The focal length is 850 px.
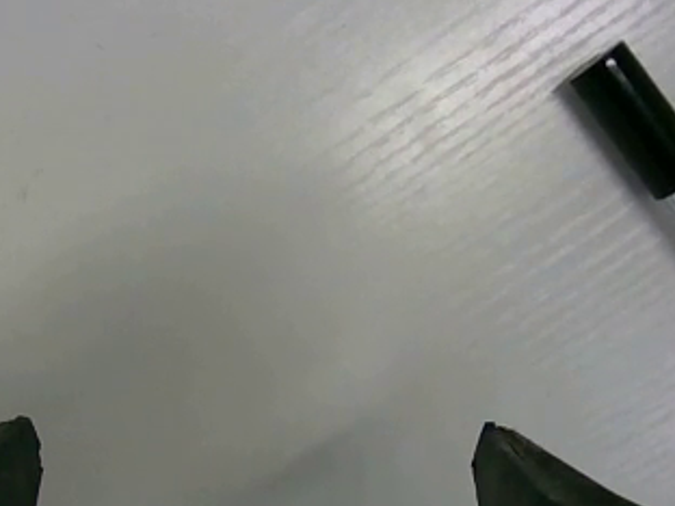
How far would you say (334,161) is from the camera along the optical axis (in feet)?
0.656

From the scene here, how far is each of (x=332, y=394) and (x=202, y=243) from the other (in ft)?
0.156

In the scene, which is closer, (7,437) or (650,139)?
(7,437)

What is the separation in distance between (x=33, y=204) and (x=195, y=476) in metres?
0.076

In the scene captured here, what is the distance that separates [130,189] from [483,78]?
0.280ft

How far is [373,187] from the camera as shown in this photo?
0.658ft

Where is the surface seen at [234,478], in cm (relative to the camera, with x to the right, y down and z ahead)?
(-2.5, 5.6, 20.3)

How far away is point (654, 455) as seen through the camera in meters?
0.206

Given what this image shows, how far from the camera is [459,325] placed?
0.666 feet

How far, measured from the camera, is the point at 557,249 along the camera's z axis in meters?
0.203

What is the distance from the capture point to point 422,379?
0.203m

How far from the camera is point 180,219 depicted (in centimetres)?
20.0

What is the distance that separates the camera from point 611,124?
0.194 m

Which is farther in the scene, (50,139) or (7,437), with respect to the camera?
(50,139)

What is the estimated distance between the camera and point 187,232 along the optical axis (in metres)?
0.200

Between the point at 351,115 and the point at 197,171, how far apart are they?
3.8 cm

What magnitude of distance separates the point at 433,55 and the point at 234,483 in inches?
4.40

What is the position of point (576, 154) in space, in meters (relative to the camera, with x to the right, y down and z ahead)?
(0.055, -0.022, 0.202)

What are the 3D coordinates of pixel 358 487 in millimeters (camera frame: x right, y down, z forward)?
(5, 58, 204)
